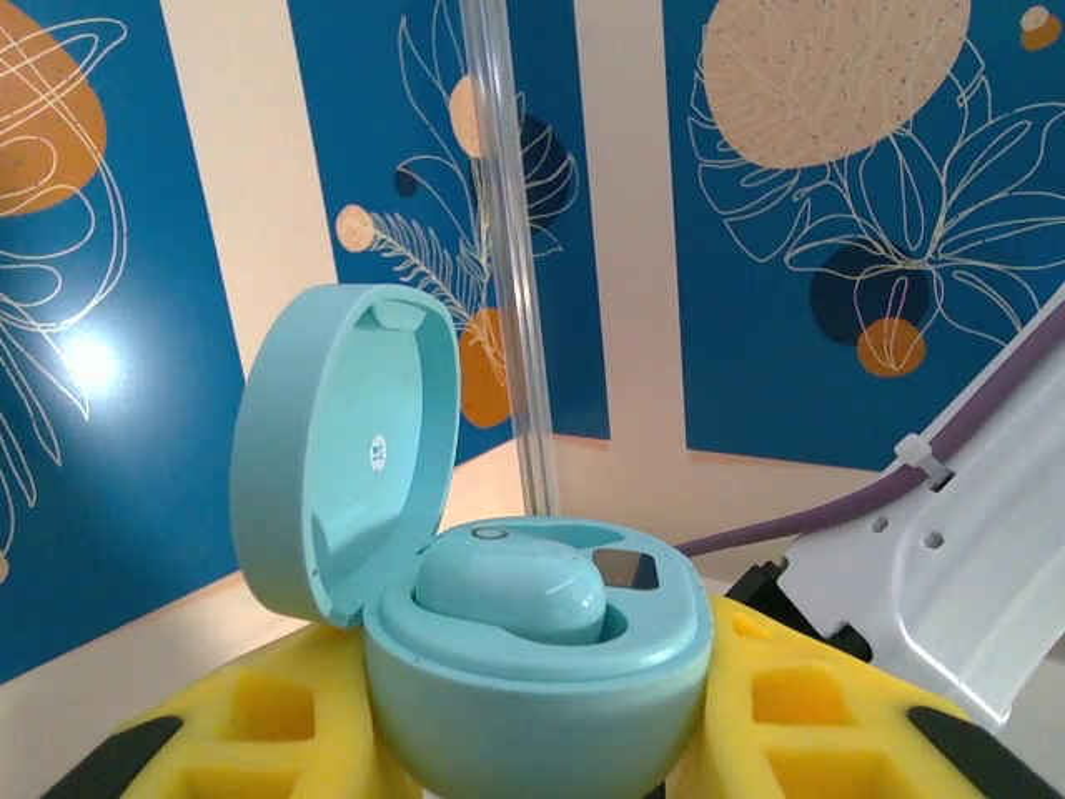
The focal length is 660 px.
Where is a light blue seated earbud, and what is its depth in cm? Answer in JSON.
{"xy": [511, 581], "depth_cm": 6.8}
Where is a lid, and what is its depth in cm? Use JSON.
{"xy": [345, 433], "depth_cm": 8.5}
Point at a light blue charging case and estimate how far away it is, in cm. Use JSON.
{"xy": [486, 711], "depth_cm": 5.8}
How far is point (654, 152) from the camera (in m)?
0.754
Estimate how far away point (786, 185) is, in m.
0.676
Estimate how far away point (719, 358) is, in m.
0.767
